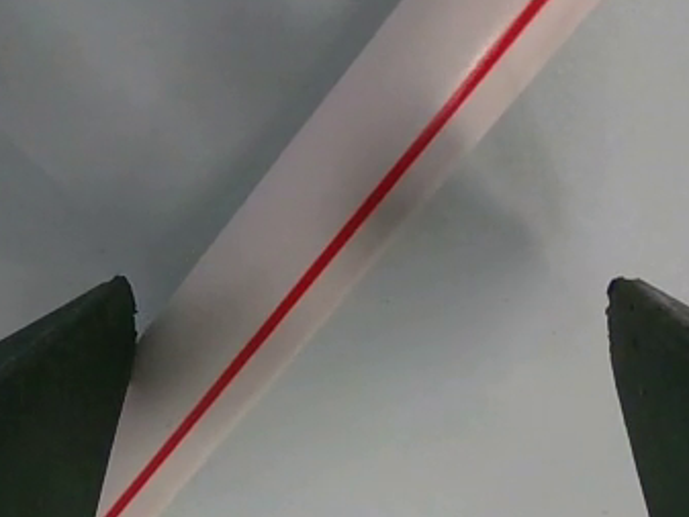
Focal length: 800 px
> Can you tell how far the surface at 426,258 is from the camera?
16.8 centimetres
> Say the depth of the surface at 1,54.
13.9 centimetres
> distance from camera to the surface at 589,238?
17.0 centimetres
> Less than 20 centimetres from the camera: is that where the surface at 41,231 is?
yes
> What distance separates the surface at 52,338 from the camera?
11.9 centimetres
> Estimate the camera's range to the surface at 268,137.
15.1 centimetres
